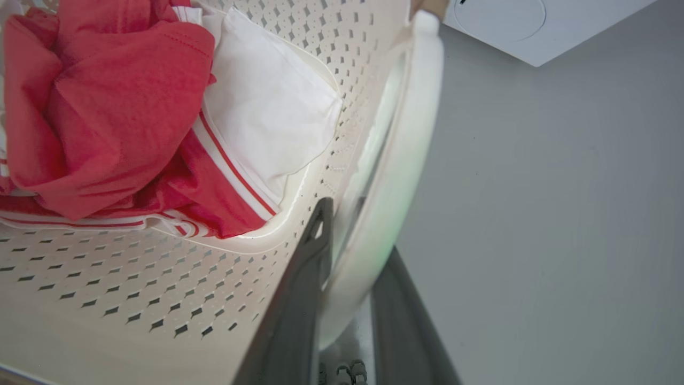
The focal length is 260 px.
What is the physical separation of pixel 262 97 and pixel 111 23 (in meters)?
0.104

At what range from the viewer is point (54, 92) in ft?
0.486

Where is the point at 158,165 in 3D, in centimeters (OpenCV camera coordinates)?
(-12.0, -1.5, 17.7)

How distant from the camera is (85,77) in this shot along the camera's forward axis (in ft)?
0.490

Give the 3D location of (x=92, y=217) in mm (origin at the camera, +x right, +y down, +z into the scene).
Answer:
(-173, 21, 184)

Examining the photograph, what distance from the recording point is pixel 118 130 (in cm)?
15.6

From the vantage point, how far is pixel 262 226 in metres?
0.229

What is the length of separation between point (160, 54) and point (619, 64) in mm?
631

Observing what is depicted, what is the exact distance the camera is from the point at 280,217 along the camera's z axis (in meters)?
0.233

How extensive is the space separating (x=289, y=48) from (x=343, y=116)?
0.073 meters

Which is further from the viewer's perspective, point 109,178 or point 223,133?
point 223,133

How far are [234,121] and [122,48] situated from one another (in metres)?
0.080

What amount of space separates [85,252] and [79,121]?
8.3 cm

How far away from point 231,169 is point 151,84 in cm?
7.6

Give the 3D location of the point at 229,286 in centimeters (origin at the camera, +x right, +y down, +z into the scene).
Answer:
(-7.6, 6.9, 18.7)

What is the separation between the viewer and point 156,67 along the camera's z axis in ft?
0.548

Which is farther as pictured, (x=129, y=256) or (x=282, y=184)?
(x=282, y=184)

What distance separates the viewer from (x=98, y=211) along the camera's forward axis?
18.3 cm

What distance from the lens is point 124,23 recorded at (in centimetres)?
16.9

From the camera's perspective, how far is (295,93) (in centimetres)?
22.2
